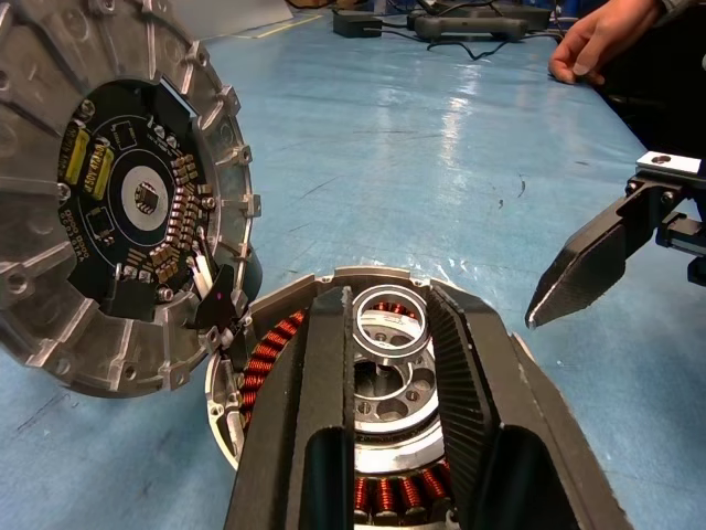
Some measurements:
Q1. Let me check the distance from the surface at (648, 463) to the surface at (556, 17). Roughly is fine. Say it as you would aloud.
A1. one thousand seventy-eight millimetres

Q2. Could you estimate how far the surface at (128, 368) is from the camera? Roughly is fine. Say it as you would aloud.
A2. ninety-six millimetres

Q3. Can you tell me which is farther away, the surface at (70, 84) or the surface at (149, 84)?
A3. the surface at (149, 84)

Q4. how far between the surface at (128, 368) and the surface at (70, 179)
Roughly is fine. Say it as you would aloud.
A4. forty-two millimetres

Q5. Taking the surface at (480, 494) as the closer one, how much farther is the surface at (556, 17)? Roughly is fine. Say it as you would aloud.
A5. eight hundred seventy-eight millimetres

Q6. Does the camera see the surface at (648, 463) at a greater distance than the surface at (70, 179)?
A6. yes

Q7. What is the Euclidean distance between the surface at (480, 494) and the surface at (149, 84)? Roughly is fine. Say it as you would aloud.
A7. one hundred twelve millimetres

